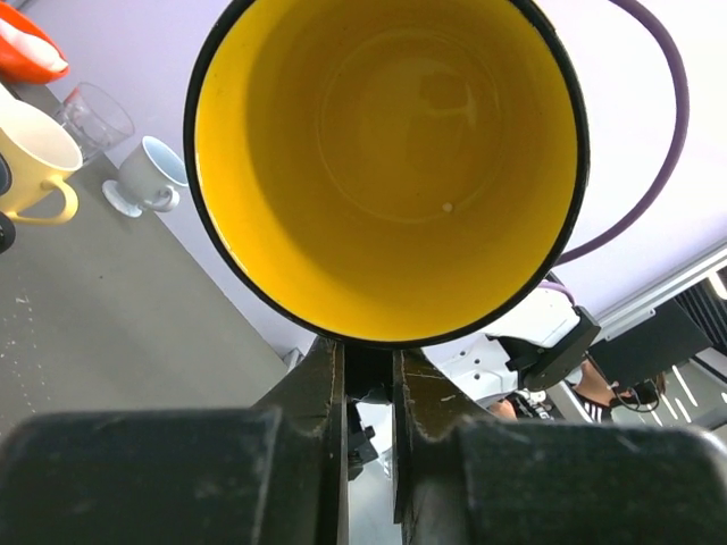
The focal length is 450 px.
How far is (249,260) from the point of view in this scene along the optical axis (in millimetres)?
112

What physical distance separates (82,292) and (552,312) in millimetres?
510

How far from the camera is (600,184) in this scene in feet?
2.483

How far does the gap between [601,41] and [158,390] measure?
79.6 centimetres

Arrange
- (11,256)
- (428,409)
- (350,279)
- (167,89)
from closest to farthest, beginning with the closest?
1. (428,409)
2. (350,279)
3. (11,256)
4. (167,89)

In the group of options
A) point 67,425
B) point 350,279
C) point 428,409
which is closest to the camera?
point 67,425

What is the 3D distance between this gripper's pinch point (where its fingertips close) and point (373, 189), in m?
0.049

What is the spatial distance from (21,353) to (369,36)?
423 millimetres

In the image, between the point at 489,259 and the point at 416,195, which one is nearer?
the point at 489,259

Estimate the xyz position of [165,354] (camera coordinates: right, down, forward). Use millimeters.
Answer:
(-252, 101, 545)

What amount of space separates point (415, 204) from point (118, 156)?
2.412ft

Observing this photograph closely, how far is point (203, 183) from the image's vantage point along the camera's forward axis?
10.4cm

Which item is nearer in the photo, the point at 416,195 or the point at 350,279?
the point at 350,279

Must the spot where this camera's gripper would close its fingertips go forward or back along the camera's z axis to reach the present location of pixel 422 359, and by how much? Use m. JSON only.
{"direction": "back", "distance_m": 0.043}

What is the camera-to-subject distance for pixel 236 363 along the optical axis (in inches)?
26.28

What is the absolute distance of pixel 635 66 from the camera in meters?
0.691

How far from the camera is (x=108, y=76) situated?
2.348 ft

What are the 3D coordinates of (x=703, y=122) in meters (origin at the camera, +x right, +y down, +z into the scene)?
(0.555, -0.251, 0.728)

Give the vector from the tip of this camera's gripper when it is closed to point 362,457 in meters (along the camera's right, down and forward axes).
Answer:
(-0.008, 0.197, 0.371)

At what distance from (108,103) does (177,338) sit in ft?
1.131

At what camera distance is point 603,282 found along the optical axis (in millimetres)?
842

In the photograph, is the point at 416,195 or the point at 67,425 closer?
the point at 67,425

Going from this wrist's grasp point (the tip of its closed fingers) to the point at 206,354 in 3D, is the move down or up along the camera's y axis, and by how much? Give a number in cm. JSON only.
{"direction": "down", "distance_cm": 9.4}

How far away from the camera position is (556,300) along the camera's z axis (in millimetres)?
474

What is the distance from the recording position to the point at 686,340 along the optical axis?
896 mm

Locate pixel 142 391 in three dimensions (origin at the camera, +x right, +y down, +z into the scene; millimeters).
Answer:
(-246, 128, 478)

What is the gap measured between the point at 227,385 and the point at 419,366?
0.572 m
